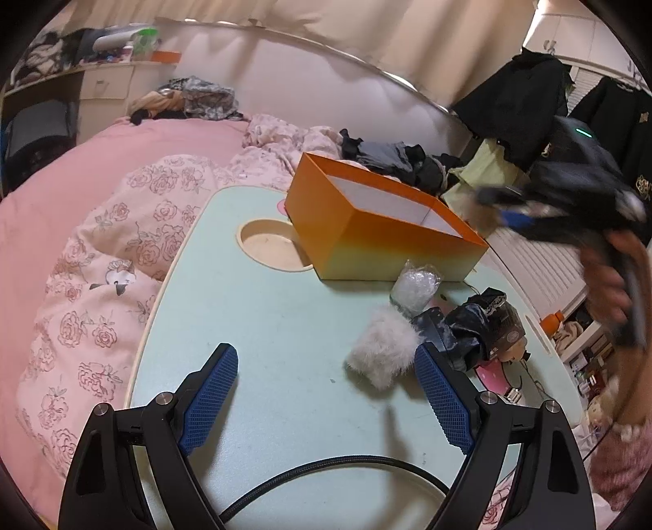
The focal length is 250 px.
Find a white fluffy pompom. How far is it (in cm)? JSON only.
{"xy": [383, 352], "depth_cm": 12.5}
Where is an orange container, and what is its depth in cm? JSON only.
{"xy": [358, 223], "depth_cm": 17.5}
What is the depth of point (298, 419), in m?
0.11
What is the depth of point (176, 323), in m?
0.12
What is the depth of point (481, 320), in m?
0.19
